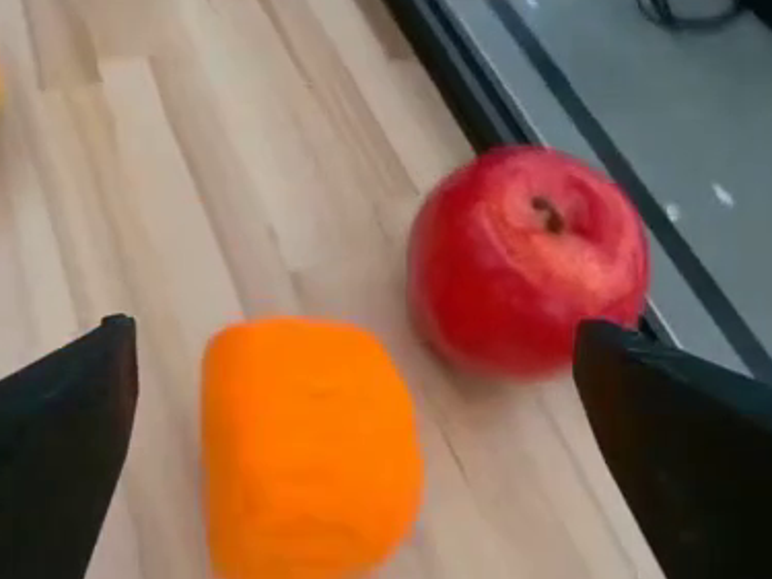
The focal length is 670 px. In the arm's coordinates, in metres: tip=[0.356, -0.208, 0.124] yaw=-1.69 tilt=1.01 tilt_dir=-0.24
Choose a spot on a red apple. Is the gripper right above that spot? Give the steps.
Red apple: pixel (528, 256)
Spot straight below the gripper: (297, 460)
Error right in the image: about 0.070 m
Error up in the image: about 0.064 m
Image right, in the arm's axes = (cos(yaw), sin(yaw)) = (cos(-1.69), sin(-1.69)) = (-0.119, -0.993)
Image up, in the arm's axes = (-sin(yaw), cos(yaw)) = (0.993, -0.119)
Move = error right * image right + error up * image up = 0.070 * (-0.119, -0.993) + 0.064 * (0.993, -0.119) = (0.055, -0.077) m
Goal = tip + move = (0.356, -0.208) + (0.055, -0.077) = (0.411, -0.285) m
Distance to move = sqrt(0.055^2 + (-0.077)^2) = 0.095 m
Lined up (within 0.02 m)? 0.095 >= 0.02, so no
